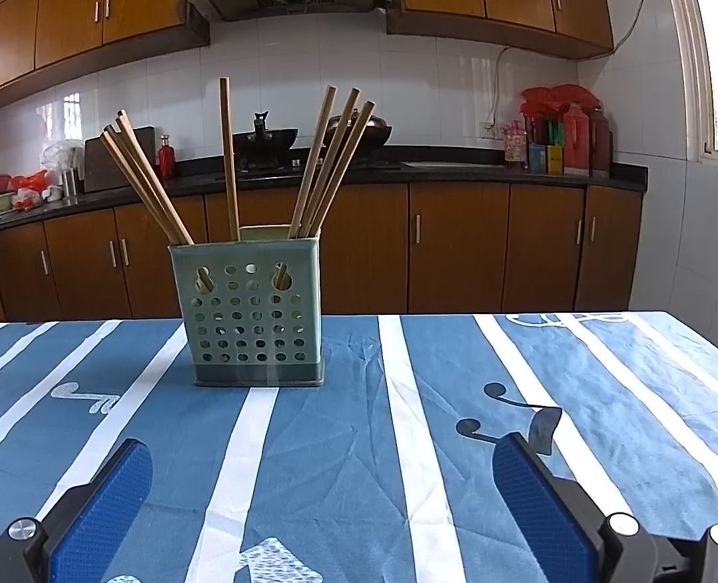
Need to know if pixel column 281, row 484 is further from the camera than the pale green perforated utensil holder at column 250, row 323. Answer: no
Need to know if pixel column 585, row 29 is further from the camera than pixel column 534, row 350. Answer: yes
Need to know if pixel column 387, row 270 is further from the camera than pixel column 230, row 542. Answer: yes
